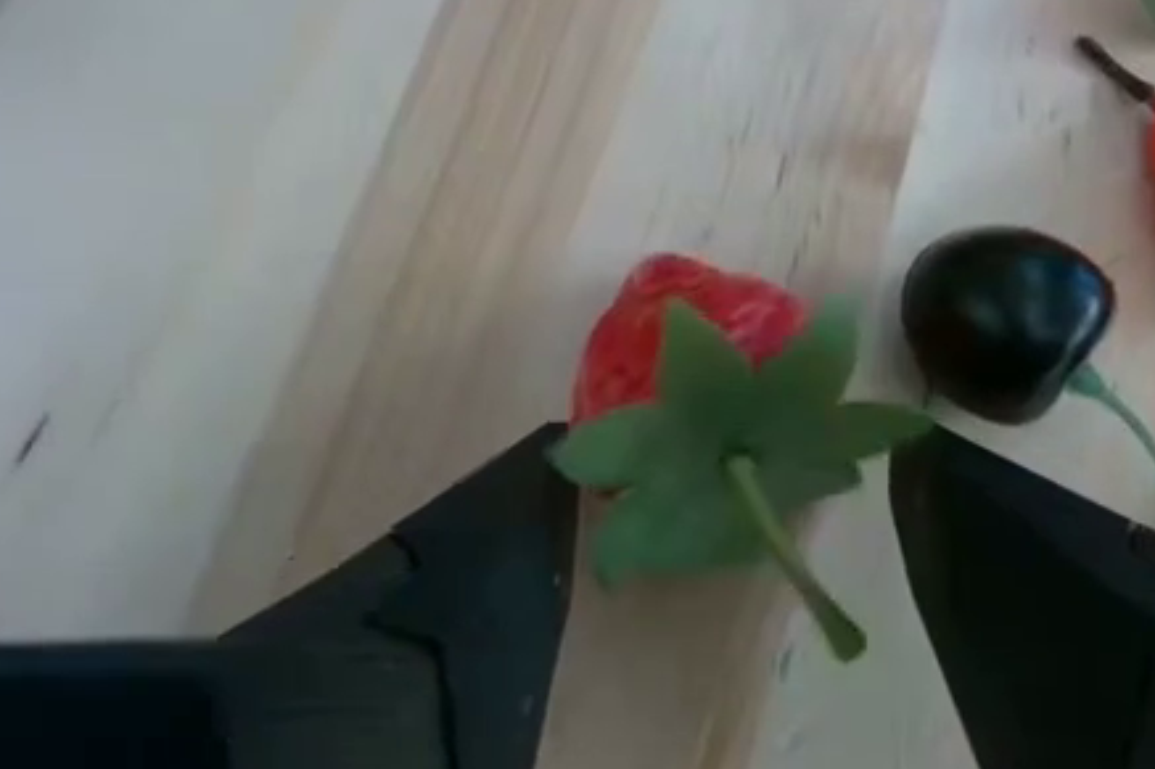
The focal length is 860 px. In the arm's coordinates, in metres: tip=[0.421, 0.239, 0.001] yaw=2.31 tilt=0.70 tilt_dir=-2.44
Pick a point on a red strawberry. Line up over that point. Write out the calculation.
Red strawberry: at (749, 307)
Spot straight below the gripper: (754, 468)
Offset right in the picture ≈ -0.003 m
Offset up in the picture ≈ 0.015 m
Picture right, in the arm's axes = (cos(yaw), sin(yaw)) = (cos(2.31), sin(2.31)) = (-0.674, 0.739)
Picture up, in the arm's axes = (-sin(yaw), cos(yaw)) = (-0.739, -0.674)
Move = offset right × picture right + offset up × picture up = -0.003 × (-0.674, 0.739) + 0.015 × (-0.739, -0.674) = (-0.009, -0.012) m
Target = tip + move = (0.421, 0.239) + (-0.009, -0.012) = (0.412, 0.227) m
Distance to move = √((-0.009)² + (-0.012)²) = 0.015 m
Lined up before the move (within 0.02 m)? 0.015 < 0.02, so yes
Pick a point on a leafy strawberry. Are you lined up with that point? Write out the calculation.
Leafy strawberry: at (733, 447)
Spot straight below the gripper: (754, 468)
Offset right in the picture ≈ -0.005 m
Offset up in the picture ≈ -0.001 m
Picture right, in the arm's axes = (cos(yaw), sin(yaw)) = (cos(2.31), sin(2.31)) = (-0.674, 0.739)
Picture up, in the arm's axes = (-sin(yaw), cos(yaw)) = (-0.739, -0.674)
Move = offset right × picture right + offset up × picture up = -0.005 × (-0.674, 0.739) + (-0.001) × (-0.739, -0.674) = (0.004, -0.003) m
Target = tip + move = (0.421, 0.239) + (0.004, -0.003) = (0.425, 0.236) m
Distance to move = √(0.004² + (-0.003)²) = 0.005 m
Lined up (within 0.02 m)? 0.005 < 0.02, so yes
